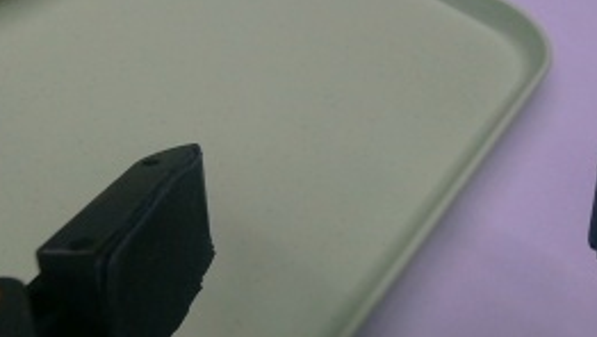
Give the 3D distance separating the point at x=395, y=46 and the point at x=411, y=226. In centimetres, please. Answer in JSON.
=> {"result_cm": 8.9}
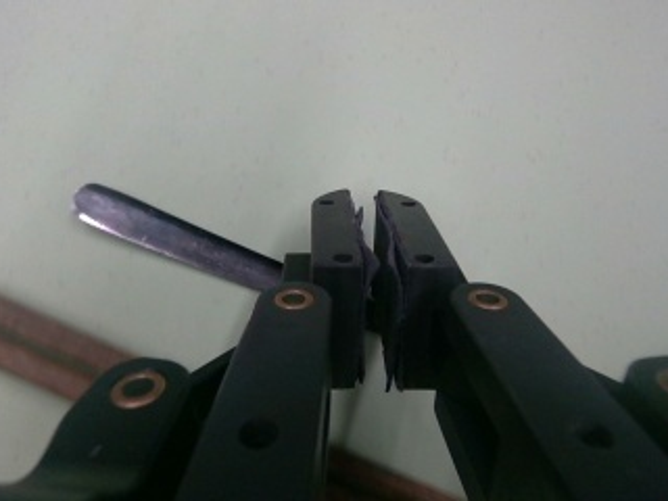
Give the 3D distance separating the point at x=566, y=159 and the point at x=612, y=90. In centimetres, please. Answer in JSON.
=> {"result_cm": 3.1}
